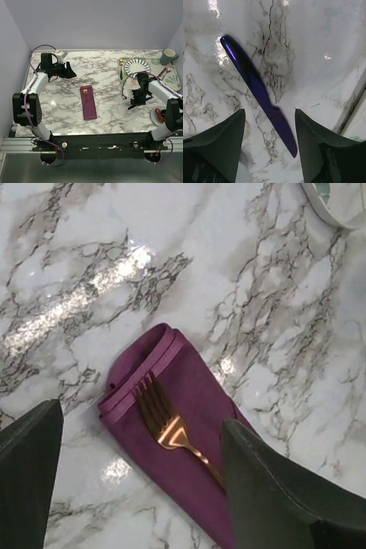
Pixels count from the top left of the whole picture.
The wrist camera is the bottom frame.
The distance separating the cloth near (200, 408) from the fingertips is 0.182 m.
